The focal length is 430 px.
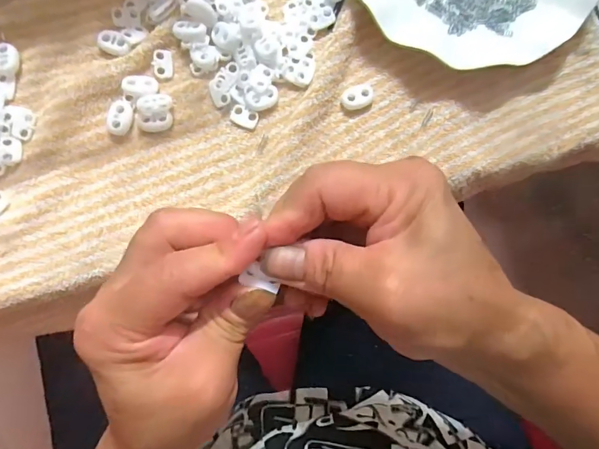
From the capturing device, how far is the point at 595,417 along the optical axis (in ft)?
0.634

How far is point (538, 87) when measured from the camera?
308mm

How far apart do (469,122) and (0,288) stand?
0.327m

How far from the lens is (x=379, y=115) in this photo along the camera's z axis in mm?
299

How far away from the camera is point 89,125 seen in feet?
0.939

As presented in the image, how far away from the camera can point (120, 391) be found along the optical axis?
0.165 metres

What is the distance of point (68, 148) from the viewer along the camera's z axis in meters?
0.283

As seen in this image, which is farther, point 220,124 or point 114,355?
point 220,124

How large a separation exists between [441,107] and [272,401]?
242mm

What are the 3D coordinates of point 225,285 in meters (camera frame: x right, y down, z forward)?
(-0.031, 0.026, 0.182)

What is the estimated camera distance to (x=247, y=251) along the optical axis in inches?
6.66

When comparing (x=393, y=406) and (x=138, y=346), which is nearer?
(x=138, y=346)

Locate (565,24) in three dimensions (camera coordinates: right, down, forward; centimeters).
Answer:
(18.1, -13.6, 29.4)

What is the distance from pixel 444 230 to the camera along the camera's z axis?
0.157 m

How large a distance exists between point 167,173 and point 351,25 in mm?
159

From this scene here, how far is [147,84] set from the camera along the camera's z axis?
286 millimetres

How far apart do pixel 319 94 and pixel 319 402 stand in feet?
0.712

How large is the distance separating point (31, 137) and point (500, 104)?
31.8 centimetres

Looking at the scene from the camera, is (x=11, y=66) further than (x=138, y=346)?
Yes

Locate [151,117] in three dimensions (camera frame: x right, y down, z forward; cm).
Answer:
(-9.7, -7.0, 28.3)
